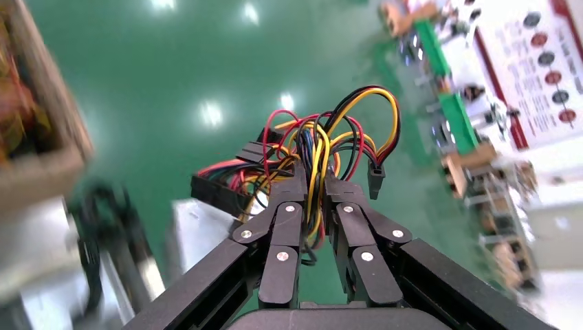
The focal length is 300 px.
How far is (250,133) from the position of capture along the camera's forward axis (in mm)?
775

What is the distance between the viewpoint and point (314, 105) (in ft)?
3.461

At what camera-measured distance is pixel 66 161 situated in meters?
0.358

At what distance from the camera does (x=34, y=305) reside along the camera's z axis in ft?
1.003

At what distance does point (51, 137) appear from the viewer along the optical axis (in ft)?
1.286

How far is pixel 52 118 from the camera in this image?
1.253ft

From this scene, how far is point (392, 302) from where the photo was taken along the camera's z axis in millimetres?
73

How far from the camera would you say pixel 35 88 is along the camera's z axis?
0.381 m
